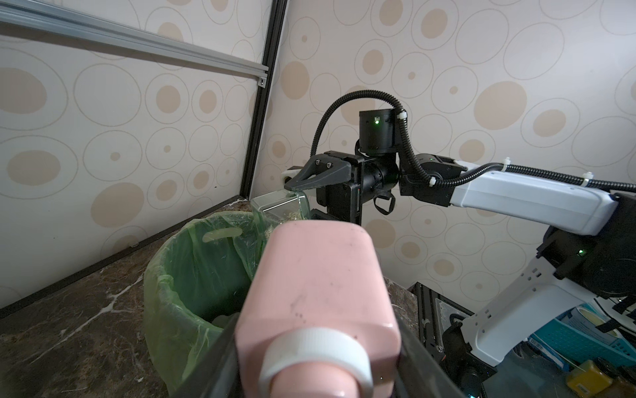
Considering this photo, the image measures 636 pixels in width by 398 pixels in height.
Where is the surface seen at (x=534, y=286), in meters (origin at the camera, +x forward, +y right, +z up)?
(0.340, 0.337, -0.126)

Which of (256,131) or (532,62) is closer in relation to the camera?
(532,62)

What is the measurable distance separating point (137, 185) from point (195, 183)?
0.168 m

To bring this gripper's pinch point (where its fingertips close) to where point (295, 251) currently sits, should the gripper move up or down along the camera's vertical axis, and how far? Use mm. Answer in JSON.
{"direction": "up", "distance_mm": 29}

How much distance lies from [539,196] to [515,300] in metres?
0.172

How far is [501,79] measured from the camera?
21.02 inches

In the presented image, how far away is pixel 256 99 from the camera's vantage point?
2.534ft

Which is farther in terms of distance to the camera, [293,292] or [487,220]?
[487,220]

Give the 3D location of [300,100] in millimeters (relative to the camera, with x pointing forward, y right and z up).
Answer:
(740, -50, 306)

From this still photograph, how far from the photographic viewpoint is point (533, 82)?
51.3 cm

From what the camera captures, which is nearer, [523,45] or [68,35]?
[68,35]

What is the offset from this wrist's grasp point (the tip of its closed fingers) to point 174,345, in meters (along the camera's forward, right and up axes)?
(0.122, -0.138, -0.085)

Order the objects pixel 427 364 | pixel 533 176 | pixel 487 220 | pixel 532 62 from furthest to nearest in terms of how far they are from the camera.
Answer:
1. pixel 487 220
2. pixel 532 62
3. pixel 533 176
4. pixel 427 364

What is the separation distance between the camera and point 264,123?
0.820 meters

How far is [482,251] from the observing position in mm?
666

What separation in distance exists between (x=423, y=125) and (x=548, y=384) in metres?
0.726

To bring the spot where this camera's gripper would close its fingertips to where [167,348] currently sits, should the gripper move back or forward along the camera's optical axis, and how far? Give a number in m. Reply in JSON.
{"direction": "forward", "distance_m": 0.128}

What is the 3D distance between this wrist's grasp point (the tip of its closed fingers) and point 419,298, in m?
0.740

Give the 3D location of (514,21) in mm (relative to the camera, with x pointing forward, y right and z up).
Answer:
(496, 445, 372)

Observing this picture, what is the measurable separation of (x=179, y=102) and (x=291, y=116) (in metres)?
0.344

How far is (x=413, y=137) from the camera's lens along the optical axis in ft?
2.115

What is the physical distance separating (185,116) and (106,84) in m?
0.172

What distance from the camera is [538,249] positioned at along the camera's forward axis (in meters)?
0.367

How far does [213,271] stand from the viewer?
363 millimetres

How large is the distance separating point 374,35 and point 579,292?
650mm

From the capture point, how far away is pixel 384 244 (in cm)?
78.1

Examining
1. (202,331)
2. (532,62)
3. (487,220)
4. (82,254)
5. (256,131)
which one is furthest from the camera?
(256,131)
